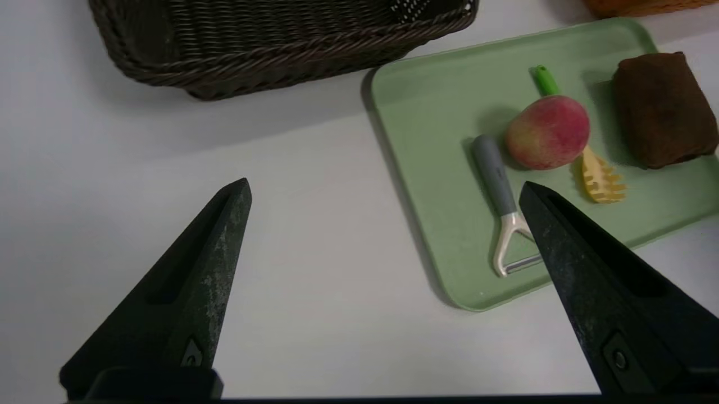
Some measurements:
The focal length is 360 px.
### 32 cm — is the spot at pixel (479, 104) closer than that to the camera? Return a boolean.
False

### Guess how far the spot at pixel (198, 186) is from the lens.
33.3 cm.

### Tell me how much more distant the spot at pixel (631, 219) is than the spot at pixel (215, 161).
5.5 cm.

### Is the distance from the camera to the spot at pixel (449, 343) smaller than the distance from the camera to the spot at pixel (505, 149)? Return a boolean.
True

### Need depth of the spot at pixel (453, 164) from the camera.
37.8 cm.

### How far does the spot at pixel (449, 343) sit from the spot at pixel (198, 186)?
27.2 cm.

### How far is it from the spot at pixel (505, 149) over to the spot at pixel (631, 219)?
16.1 cm.

